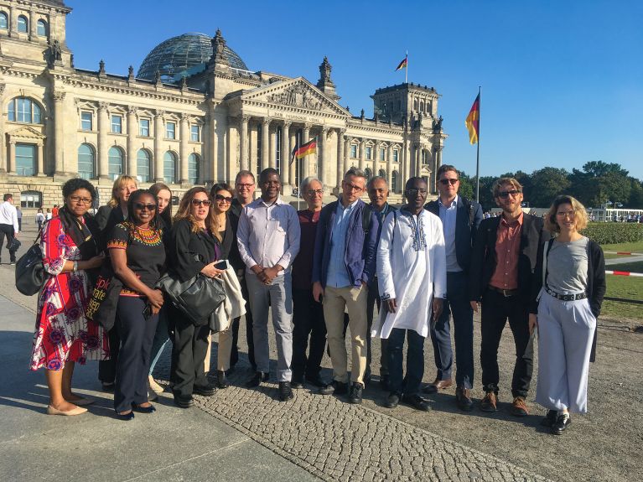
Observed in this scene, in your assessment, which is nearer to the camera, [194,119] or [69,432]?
[69,432]

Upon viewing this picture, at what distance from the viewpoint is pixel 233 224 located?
647 centimetres

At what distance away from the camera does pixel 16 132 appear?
44906 mm

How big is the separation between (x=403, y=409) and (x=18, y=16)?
5300cm

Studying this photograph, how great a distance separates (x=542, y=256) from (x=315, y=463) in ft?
10.2

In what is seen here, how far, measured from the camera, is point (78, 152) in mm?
48938

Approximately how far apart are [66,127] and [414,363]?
49.9m

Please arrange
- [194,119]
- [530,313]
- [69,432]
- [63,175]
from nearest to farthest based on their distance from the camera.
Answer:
1. [69,432]
2. [530,313]
3. [63,175]
4. [194,119]

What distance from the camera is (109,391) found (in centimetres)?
569

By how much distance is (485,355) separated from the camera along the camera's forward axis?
5.57 m

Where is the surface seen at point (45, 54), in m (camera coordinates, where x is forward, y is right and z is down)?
(46.00, -25.15, -17.04)

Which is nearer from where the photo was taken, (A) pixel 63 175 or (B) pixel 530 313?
(B) pixel 530 313

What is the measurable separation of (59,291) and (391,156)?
73359mm

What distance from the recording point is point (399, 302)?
18.0 feet

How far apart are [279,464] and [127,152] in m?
52.7

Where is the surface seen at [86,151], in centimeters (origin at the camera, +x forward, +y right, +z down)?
(4962, -2309, -882)

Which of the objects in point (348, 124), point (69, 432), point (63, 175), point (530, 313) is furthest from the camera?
point (348, 124)

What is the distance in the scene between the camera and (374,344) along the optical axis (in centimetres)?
801

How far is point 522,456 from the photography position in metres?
4.23

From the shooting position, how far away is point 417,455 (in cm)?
415

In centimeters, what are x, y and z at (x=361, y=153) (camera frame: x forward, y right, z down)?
(7281, 581, -1258)

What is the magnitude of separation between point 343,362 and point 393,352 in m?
0.63

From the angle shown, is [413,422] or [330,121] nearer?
[413,422]
